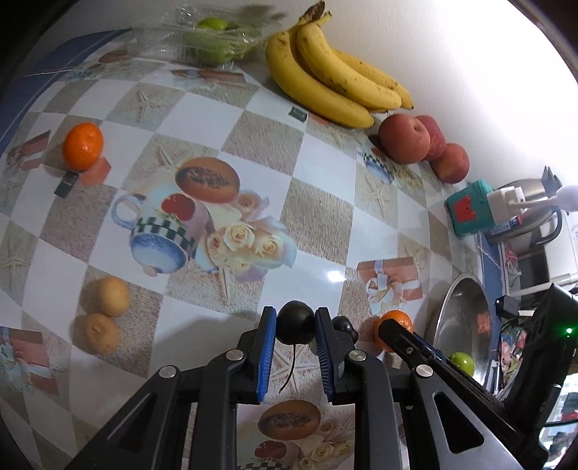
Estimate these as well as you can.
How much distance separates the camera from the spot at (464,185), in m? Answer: 0.388
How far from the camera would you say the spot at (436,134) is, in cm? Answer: 25.9
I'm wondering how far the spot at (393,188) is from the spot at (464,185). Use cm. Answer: 32.5
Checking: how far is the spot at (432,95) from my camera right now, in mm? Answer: 251
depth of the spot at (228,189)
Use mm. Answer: 162
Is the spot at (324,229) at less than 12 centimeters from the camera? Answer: no
